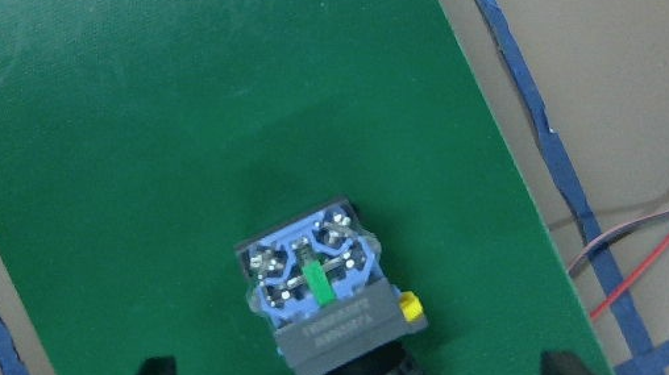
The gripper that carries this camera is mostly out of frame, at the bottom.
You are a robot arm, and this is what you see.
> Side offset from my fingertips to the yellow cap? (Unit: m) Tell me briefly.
Close to 0.015 metres to the right.
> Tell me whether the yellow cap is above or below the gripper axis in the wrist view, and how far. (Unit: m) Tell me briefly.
Just 0.015 metres up.
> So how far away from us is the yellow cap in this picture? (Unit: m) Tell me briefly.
0.164 metres.
